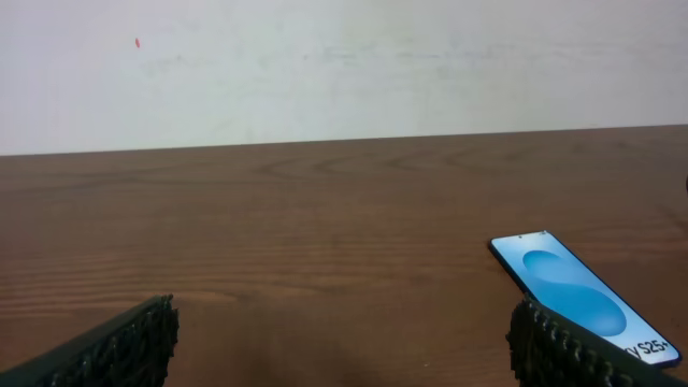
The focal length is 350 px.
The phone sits 12.1 inches from the gripper's fingertips.
